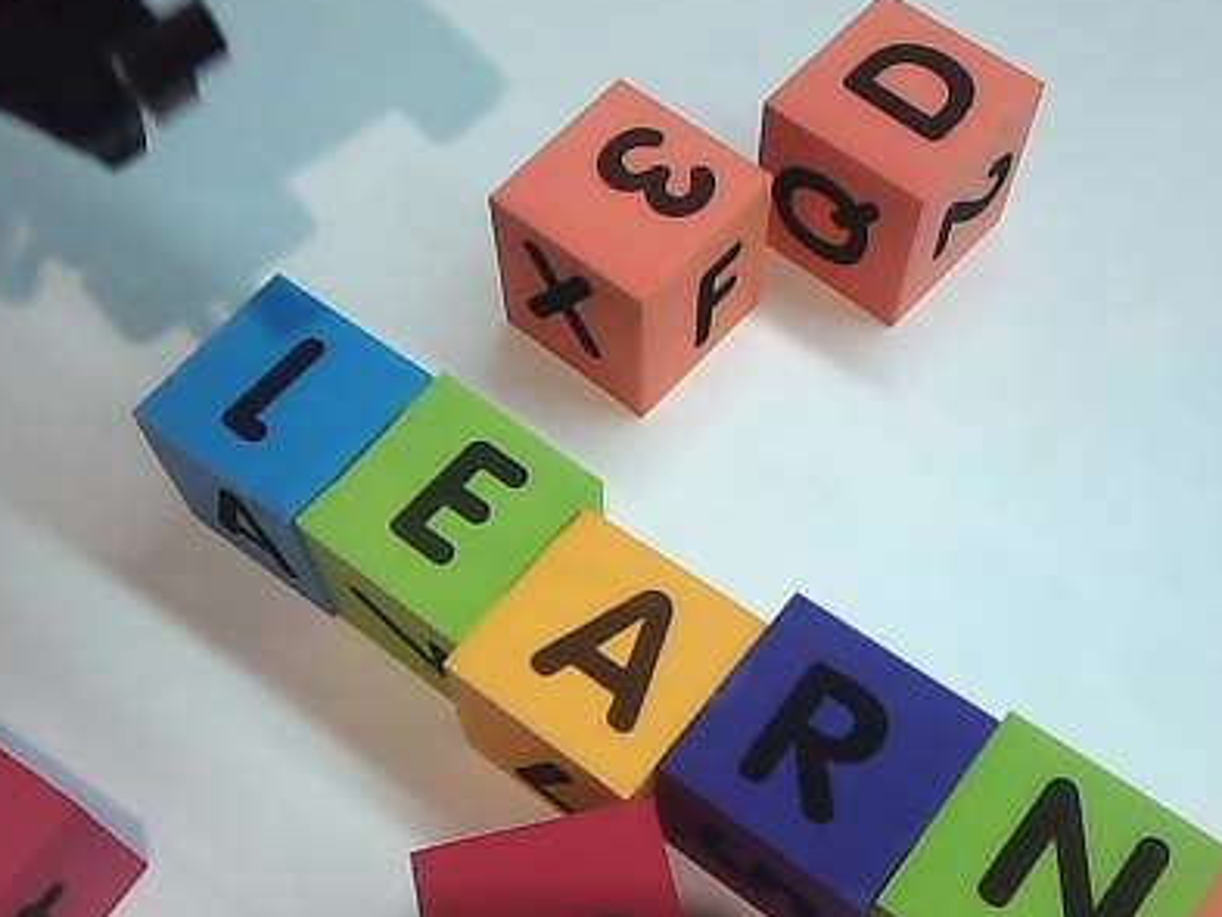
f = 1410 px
Find the true width of the purple block near (813, 772). Measure in inches.

1.9

Tell me the distance from the viewpoint to the purple block near (813, 772). Measure in inches.

11.2

i need the depth for the blue block near (287, 393)
Measure in inches.

13.0

